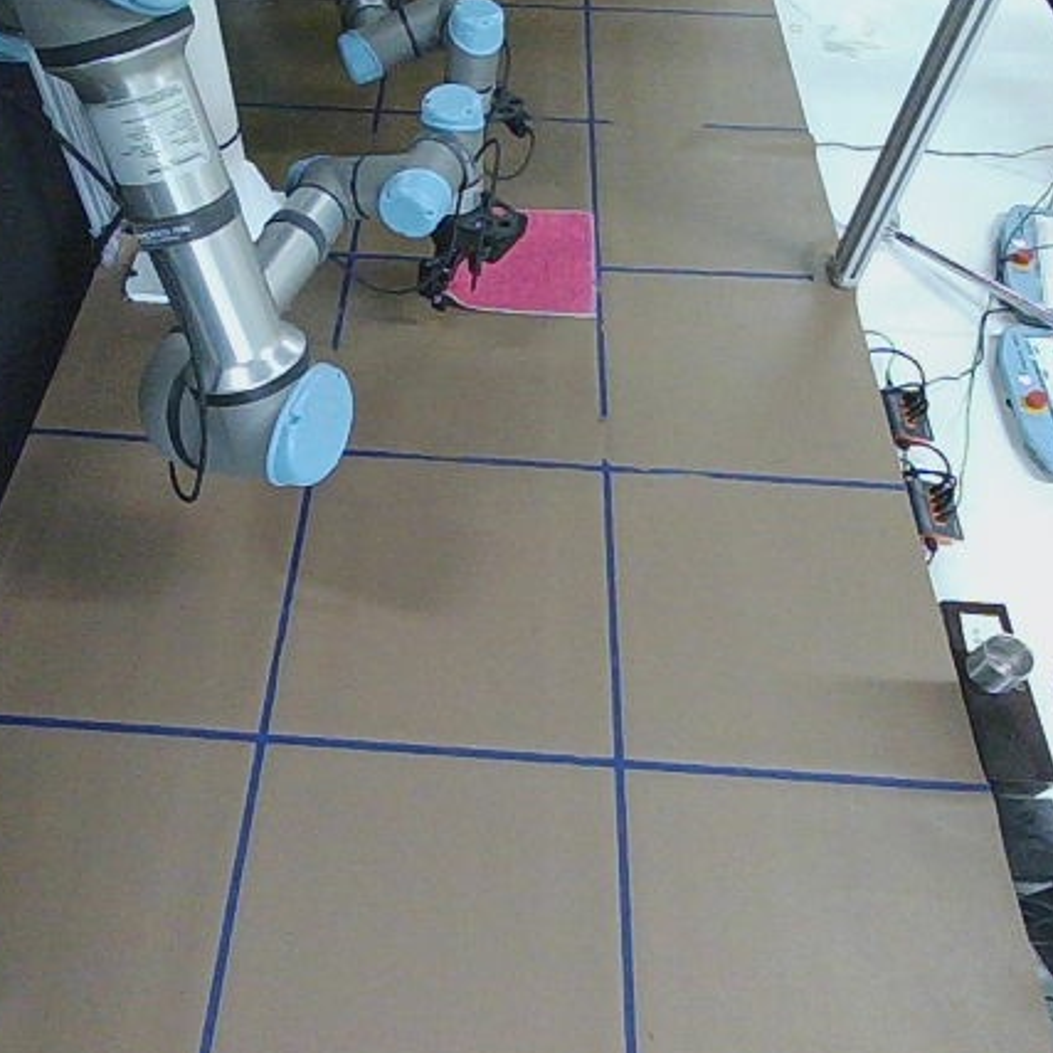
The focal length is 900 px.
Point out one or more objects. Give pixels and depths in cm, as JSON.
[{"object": "metal cylinder weight", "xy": [997, 664], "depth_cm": 107.9}, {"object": "small orange connector box", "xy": [906, 405], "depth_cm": 137.7}, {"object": "black flat plate", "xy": [1009, 728], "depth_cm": 106.6}]
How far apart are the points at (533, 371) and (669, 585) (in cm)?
38.7
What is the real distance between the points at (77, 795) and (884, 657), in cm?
93.7
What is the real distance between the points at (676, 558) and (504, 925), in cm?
48.9
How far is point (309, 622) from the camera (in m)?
1.104
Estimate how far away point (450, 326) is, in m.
1.389
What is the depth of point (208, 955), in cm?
89.5
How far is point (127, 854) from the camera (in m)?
0.950
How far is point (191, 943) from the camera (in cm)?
90.2
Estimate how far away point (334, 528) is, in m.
1.182
